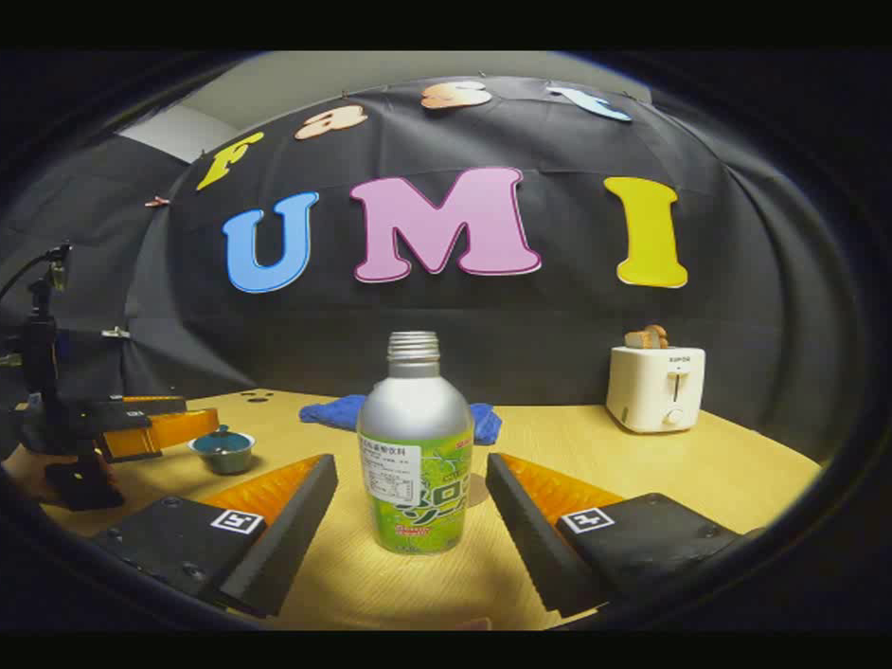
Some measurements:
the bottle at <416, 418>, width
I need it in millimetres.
61 millimetres, roughly.
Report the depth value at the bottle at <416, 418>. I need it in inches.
Approximately 5.8 inches.
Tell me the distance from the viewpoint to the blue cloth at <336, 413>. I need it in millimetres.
About 516 millimetres from the camera.
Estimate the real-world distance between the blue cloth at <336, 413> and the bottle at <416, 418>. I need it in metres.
My estimate is 0.403 metres.
